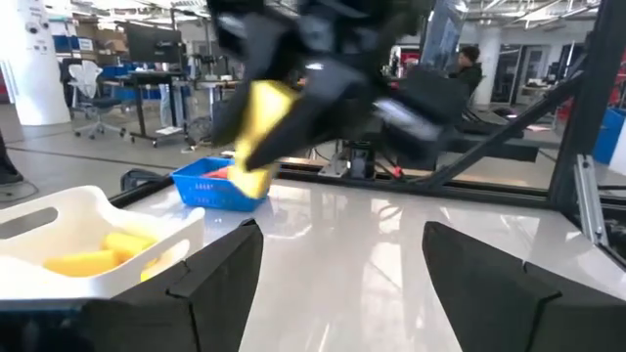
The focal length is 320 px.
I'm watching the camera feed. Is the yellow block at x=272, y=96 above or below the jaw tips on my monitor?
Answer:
Above
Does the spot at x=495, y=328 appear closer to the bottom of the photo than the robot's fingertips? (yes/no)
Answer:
Yes
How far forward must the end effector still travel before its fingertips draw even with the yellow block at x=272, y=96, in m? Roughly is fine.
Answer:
0.09m
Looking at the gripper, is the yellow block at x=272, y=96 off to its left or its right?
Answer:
Left
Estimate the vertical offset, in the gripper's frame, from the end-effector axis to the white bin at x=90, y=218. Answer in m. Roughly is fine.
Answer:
Down: 0.13m
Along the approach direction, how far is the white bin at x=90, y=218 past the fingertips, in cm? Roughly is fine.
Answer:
26cm
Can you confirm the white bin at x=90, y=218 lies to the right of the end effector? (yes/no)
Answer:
No
